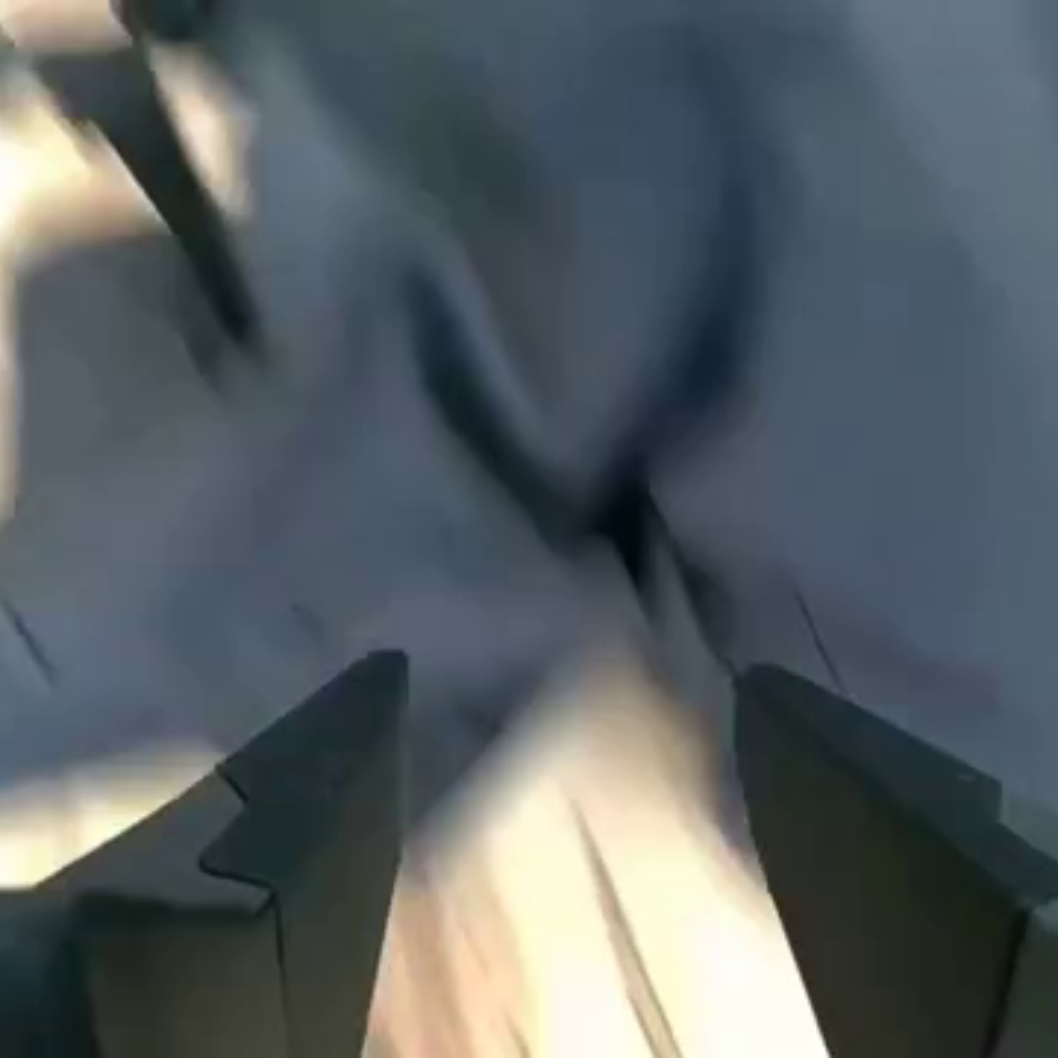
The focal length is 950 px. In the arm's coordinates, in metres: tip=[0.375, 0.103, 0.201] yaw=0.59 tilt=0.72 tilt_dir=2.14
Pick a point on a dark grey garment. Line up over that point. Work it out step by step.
Dark grey garment: at (656, 401)
Spot straight below the gripper: (507, 823)
Error right in the image ≈ 0.042 m
Error up in the image ≈ 0.114 m
Image right, in the arm's axes = (cos(yaw), sin(yaw)) = (cos(0.59), sin(0.59)) = (0.831, 0.556)
Image up, in the arm's axes = (-sin(yaw), cos(yaw)) = (-0.556, 0.831)
Move = error right · image right + error up · image up = 0.042 · (0.831, 0.556) + 0.114 · (-0.556, 0.831) = (-0.028, 0.118) m
Goal = tip + move = (0.375, 0.103) + (-0.028, 0.118) = (0.347, 0.221) m
Length of the move = √((-0.028)² + 0.118²) = 0.121 m
Lined up already (within 0.02 m)? 0.121 ≥ 0.02, so no
